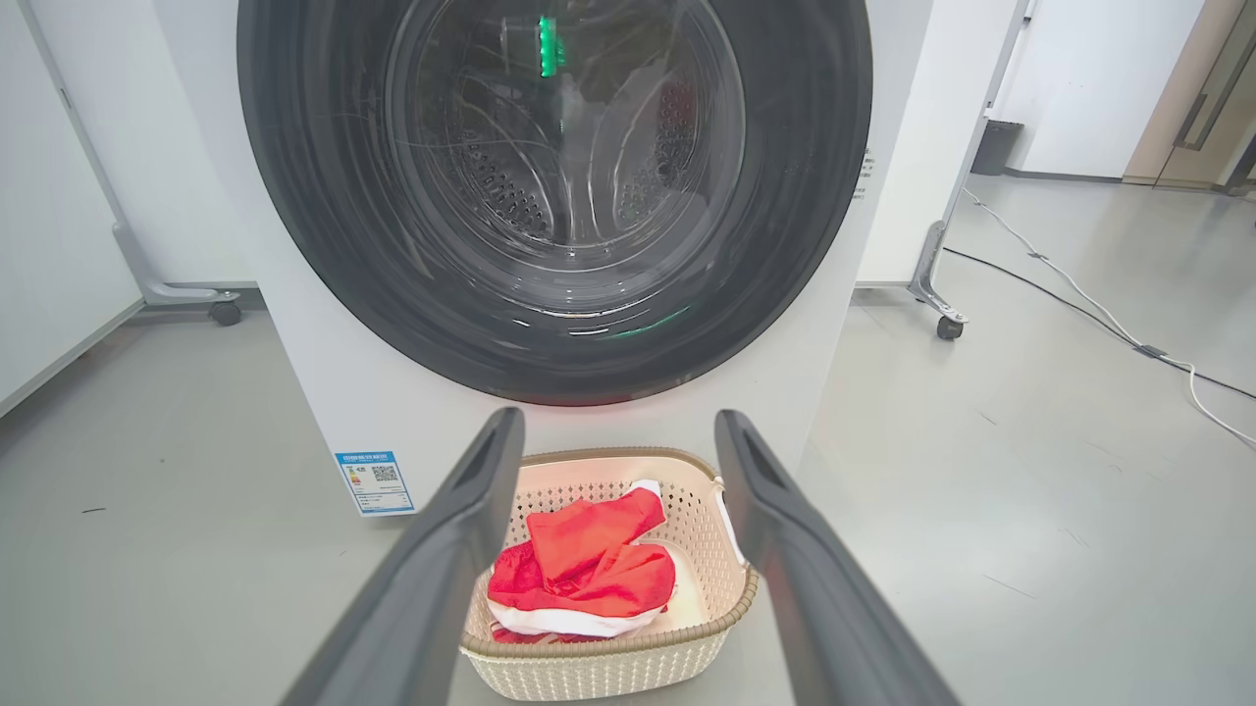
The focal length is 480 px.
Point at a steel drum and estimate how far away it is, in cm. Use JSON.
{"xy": [491, 185], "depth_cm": 44.3}
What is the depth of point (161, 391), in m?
0.87
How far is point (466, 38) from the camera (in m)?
0.37
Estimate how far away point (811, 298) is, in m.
0.50
